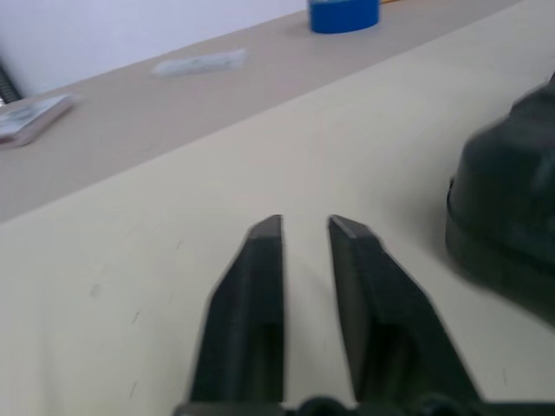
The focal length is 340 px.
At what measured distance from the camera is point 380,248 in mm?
76

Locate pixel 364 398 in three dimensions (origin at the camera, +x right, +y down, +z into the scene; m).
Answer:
(0.018, 0.040, 0.072)

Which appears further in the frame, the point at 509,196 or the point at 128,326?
the point at 128,326

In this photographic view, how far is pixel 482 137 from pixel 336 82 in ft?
0.739

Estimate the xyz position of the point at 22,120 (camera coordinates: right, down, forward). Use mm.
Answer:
(-292, -102, 392)

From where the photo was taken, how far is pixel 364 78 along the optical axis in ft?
1.079

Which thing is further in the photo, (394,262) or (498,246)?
(498,246)

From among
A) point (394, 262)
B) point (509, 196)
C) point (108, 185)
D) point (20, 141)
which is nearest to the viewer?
point (394, 262)

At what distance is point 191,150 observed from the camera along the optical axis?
28.1 centimetres

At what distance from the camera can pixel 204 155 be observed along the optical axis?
0.270m

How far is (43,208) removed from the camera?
0.253 meters

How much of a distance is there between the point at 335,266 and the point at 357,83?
273 mm

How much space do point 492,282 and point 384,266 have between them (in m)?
0.091

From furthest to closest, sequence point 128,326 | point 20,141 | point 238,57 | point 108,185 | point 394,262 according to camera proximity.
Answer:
point 238,57 > point 20,141 > point 108,185 > point 128,326 > point 394,262

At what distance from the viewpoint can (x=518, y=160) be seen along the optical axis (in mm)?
115

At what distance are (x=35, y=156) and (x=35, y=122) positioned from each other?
2.51 inches

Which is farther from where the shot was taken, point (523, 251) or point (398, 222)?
point (398, 222)

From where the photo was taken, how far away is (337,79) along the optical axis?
340mm

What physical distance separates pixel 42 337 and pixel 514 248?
0.666 ft

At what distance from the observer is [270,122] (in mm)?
289

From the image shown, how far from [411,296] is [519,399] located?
7.5 centimetres

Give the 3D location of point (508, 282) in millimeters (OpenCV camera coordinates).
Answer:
(87, 28, 129)

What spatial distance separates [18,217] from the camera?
0.249 metres
